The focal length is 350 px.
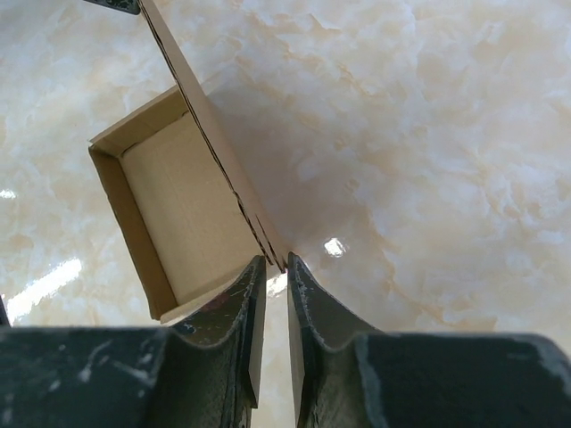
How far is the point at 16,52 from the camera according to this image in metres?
0.299

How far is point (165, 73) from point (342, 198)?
0.540ft

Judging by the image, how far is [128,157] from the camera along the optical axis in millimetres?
256

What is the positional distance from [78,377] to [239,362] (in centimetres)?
3.4

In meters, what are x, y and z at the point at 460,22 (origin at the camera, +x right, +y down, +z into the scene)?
(0.112, -0.124, 0.220)

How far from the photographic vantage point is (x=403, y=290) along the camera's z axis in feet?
0.660

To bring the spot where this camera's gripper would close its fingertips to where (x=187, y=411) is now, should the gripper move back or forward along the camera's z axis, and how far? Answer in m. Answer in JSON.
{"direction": "back", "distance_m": 0.108}

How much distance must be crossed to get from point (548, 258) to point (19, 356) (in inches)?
9.02

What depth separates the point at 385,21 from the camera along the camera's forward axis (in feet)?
0.758

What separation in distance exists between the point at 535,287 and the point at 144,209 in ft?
0.805

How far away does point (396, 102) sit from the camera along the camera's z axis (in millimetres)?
220

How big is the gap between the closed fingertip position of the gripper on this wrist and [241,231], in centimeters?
8.3

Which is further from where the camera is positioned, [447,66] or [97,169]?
[97,169]

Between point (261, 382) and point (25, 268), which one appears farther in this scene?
point (25, 268)

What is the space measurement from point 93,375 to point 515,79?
0.832 feet

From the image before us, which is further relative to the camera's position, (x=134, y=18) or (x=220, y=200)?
(x=134, y=18)

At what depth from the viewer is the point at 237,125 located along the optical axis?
0.242 metres

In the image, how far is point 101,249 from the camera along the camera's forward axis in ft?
0.817

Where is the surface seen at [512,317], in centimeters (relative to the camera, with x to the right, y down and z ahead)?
(12.3, 5.5, 18.7)

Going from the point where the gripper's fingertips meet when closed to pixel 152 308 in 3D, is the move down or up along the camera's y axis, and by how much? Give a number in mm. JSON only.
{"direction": "down", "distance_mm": 36}

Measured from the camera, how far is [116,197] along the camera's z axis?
0.783ft

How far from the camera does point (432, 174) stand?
0.684ft

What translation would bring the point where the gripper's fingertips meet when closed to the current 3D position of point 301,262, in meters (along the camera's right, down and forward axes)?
(0.010, -0.002, -0.013)

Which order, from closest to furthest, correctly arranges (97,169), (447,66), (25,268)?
(447,66), (97,169), (25,268)

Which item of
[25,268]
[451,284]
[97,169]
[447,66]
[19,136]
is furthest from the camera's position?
[19,136]

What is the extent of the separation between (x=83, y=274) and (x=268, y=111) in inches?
6.90

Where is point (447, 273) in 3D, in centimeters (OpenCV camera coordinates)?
(9.2, 3.2, 19.8)
